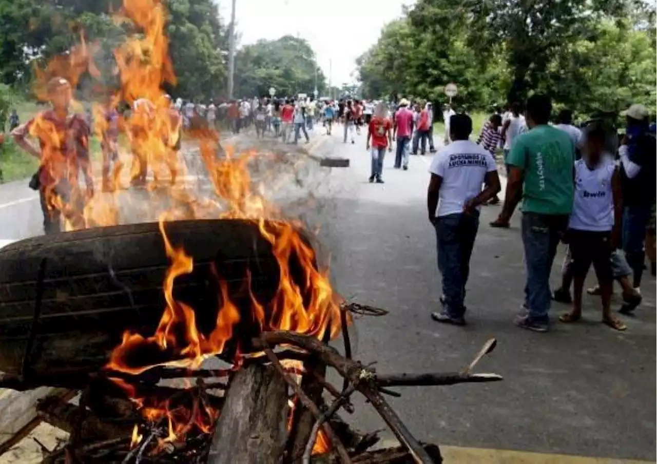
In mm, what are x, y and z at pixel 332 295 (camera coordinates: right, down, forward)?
(16, 269, 3178)

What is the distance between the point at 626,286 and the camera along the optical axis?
6.95 m

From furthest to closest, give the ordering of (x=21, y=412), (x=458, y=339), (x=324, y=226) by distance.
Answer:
(x=458, y=339)
(x=324, y=226)
(x=21, y=412)

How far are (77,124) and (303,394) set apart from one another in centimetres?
484

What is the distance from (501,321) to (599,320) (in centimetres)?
91

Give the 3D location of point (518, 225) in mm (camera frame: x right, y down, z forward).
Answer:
(3086, -104, 12203)

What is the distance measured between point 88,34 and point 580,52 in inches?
711

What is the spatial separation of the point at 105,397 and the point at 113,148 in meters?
2.50

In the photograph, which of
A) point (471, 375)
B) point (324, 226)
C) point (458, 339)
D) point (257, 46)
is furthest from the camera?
point (257, 46)

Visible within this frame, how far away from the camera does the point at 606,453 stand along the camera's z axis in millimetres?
4219

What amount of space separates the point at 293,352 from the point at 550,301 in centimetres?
437

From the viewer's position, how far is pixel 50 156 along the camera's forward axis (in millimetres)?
5965

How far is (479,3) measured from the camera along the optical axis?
14.8 metres

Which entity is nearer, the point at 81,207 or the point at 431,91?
the point at 81,207

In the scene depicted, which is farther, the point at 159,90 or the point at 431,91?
the point at 431,91

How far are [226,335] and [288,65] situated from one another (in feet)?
33.5

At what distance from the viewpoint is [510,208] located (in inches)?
256

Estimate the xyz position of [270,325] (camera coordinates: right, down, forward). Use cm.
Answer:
(-23, 38, 303)

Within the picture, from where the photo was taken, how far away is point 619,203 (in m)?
6.36

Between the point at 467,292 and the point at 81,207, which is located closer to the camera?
the point at 81,207

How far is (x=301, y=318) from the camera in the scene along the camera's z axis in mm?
3102

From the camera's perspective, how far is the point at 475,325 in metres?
6.64

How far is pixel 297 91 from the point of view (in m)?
21.2
